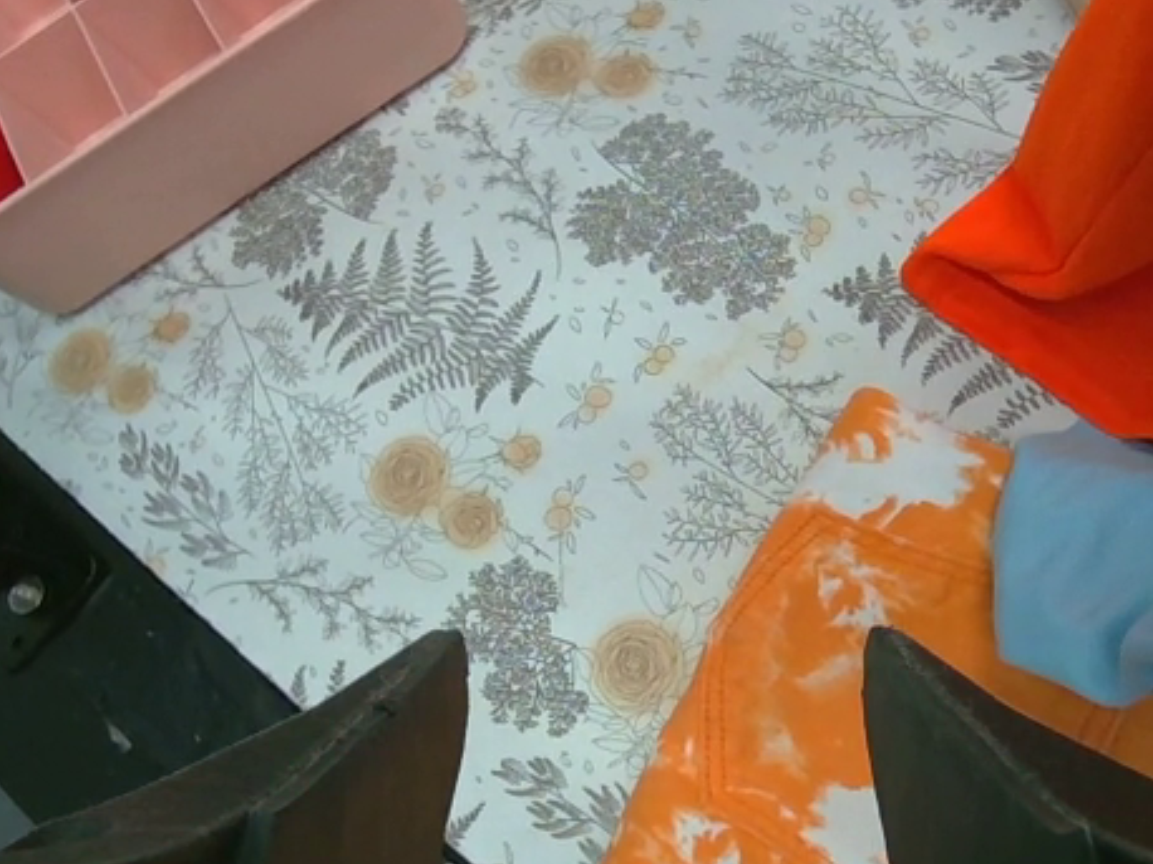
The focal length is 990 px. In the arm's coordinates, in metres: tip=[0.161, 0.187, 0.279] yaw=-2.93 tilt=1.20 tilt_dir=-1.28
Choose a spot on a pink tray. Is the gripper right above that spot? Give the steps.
Pink tray: pixel (200, 79)
Going straight down, the gripper lands at: (802, 772)
Error right in the image ≈ -0.264 m
Error up in the image ≈ 0.315 m
Image right, in the arm's axes = (cos(yaw), sin(yaw)) = (cos(-2.93), sin(-2.93)) = (-0.978, -0.210)
Image up, in the arm's axes = (-sin(yaw), cos(yaw)) = (0.210, -0.978)
Move = error right * image right + error up * image up = -0.264 * (-0.978, -0.210) + 0.315 * (0.210, -0.978) = (0.324, -0.253) m
Target = tip + move = (0.161, 0.187) + (0.324, -0.253) = (0.485, -0.066) m
Distance to move = sqrt(0.324^2 + (-0.253)^2) = 0.411 m
Lined up (within 0.02 m)? 0.411 >= 0.02, so no
